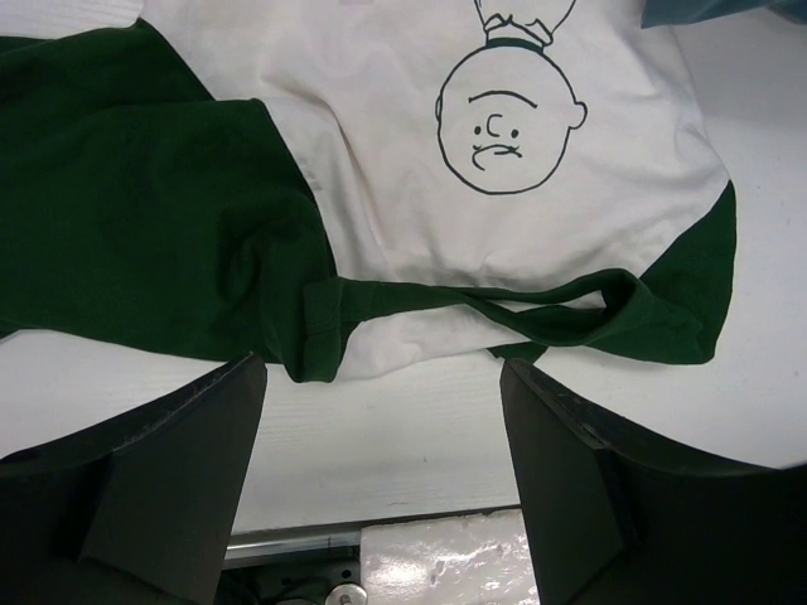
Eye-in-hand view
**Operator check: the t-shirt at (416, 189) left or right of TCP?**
Easy: right.

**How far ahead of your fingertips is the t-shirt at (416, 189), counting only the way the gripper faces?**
Around 16.6 centimetres to go.

